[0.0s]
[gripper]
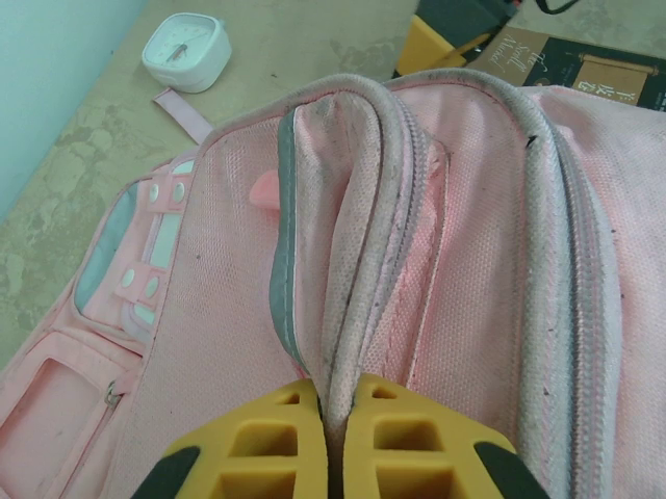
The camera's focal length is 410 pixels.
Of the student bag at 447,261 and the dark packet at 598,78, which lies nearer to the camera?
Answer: student bag
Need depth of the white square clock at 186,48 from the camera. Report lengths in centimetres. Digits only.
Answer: 48.3
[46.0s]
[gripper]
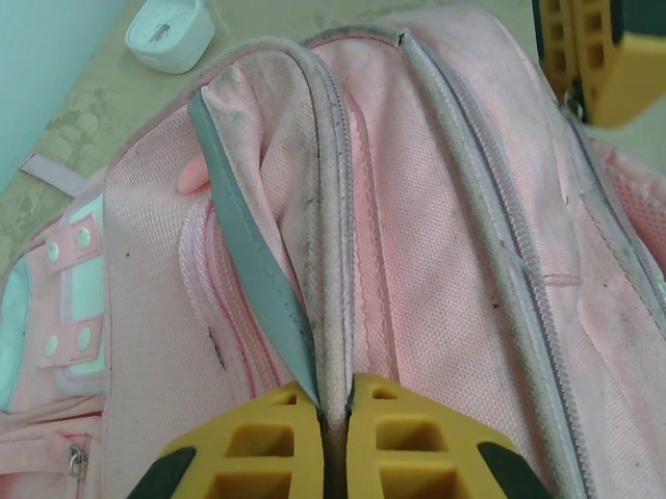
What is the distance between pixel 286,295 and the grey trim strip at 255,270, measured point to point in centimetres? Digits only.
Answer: 1.1
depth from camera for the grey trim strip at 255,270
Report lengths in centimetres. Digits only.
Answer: 9.6
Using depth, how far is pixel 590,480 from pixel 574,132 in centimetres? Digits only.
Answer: 12.4
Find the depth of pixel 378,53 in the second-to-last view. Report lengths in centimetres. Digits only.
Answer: 48.9
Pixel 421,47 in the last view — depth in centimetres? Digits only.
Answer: 11.6
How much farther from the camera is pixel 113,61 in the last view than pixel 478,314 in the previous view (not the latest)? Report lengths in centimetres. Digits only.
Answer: 43.2
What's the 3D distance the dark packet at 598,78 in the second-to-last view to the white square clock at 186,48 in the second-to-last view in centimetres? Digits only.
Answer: 45.5
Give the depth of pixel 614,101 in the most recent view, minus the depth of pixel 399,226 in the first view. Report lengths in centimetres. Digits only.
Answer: 7.0
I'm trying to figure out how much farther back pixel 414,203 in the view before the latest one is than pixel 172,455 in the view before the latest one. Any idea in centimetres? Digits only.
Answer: 3.0
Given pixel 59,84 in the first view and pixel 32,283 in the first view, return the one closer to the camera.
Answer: pixel 32,283 in the first view
